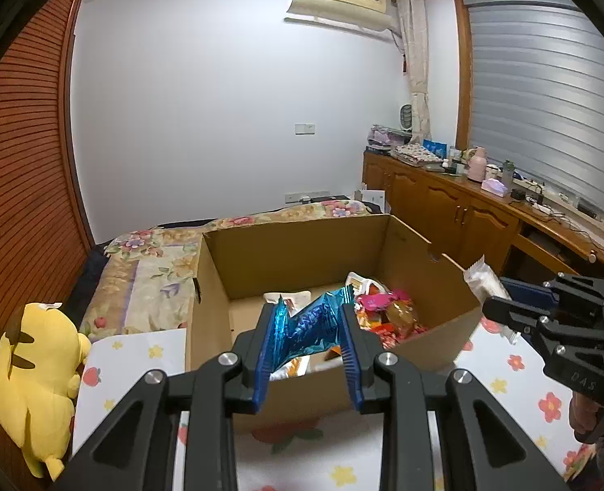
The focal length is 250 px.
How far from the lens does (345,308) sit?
4.54 inches

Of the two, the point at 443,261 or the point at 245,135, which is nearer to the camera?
the point at 443,261

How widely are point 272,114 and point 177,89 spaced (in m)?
0.774

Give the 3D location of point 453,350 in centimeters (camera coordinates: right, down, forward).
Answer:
(17.9, 12.4, 23.9)

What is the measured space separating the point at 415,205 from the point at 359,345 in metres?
1.816

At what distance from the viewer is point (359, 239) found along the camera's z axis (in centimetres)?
40.4

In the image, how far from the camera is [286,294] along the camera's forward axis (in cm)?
36.9

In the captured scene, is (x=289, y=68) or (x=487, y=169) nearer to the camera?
(x=487, y=169)

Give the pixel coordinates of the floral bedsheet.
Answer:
[511, 388]

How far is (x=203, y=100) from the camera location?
1.523 m

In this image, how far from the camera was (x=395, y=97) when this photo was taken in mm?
1976

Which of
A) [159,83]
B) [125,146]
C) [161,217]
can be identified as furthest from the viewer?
[161,217]

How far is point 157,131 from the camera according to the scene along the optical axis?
1.501 metres

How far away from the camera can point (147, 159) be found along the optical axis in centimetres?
157.0

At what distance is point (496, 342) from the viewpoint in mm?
287

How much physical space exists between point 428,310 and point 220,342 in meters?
0.279

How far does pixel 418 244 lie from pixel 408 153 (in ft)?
5.406

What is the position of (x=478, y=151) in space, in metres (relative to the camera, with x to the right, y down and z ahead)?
(1.152, -0.620, 1.259)
